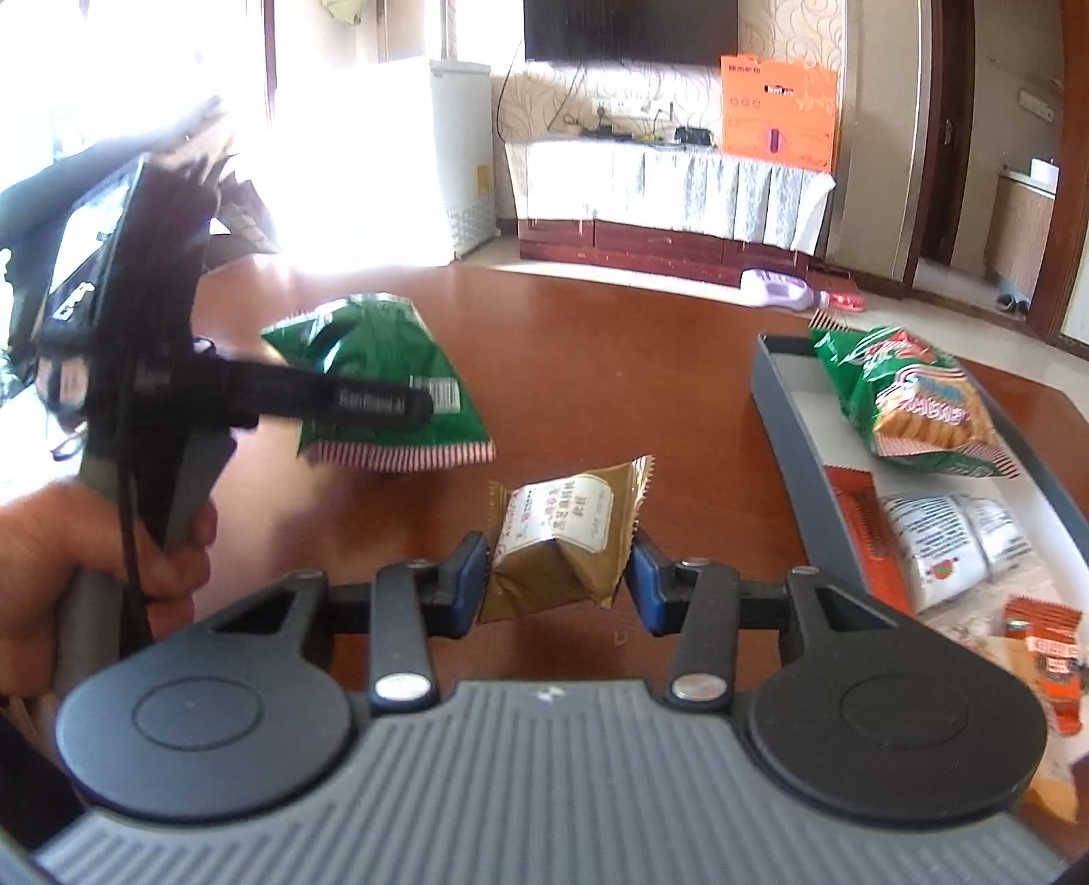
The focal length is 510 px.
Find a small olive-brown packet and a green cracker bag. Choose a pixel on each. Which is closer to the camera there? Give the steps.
Small olive-brown packet: pixel (557, 536), depth ≈ 12.4 cm
Green cracker bag: pixel (361, 336), depth ≈ 25.7 cm
Compare the depths: 12.4 < 25.7
Answer: small olive-brown packet
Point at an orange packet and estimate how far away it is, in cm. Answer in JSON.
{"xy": [852, 487], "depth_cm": 24.0}
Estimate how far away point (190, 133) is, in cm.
81.4
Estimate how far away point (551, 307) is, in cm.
45.5
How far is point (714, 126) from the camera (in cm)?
183.0
